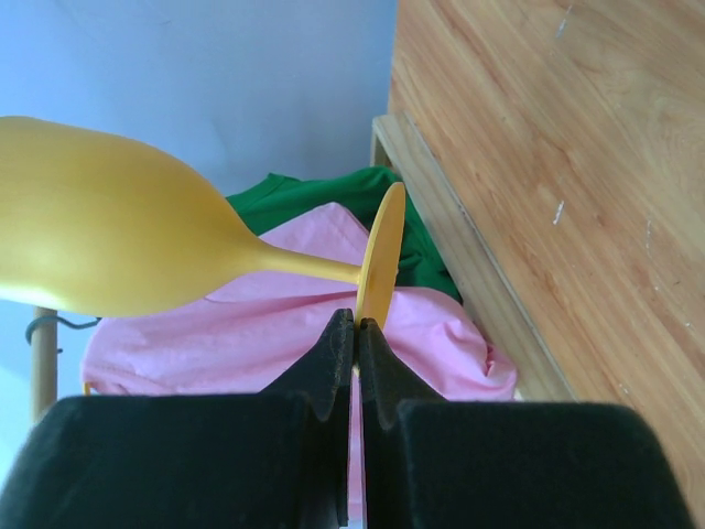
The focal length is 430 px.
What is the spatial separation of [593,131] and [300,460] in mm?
346

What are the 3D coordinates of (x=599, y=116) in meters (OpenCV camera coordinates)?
(0.170, -0.107, 0.300)

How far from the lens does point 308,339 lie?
0.47 metres

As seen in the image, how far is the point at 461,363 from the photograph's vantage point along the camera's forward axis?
1.450 feet

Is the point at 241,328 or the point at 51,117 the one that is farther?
the point at 51,117

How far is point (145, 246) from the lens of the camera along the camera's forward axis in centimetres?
15.9

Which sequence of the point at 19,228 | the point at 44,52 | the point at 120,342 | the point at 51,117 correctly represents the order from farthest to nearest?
1. the point at 51,117
2. the point at 44,52
3. the point at 120,342
4. the point at 19,228

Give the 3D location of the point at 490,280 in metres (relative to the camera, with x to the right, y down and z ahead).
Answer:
(0.150, 0.014, 0.491)

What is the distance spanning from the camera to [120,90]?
1.951 feet

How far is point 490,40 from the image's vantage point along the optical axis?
1.295 feet

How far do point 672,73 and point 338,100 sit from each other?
570mm

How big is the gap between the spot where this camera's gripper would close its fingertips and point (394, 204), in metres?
0.05

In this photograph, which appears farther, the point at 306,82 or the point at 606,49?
the point at 306,82

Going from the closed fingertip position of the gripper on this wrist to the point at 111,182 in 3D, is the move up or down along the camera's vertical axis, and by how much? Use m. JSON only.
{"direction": "up", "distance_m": 0.050}

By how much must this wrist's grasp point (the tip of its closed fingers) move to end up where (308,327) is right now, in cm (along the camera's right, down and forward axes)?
(-5.3, 4.5, 31.3)

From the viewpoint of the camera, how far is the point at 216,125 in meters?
0.70

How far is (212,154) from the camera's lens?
0.74m

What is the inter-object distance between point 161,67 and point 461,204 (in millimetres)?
449

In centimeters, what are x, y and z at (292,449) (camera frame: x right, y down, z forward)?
(-0.5, 1.5, 3.5)

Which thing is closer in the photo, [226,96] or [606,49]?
[606,49]

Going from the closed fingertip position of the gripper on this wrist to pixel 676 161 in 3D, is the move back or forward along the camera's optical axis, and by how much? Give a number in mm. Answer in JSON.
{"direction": "forward", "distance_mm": 106}

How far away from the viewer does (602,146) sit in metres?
0.31

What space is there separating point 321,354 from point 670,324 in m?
0.29

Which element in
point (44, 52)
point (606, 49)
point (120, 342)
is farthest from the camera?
point (44, 52)

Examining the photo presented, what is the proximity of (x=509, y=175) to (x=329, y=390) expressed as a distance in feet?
1.30

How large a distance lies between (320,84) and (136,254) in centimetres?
61.5

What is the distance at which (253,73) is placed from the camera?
642 millimetres
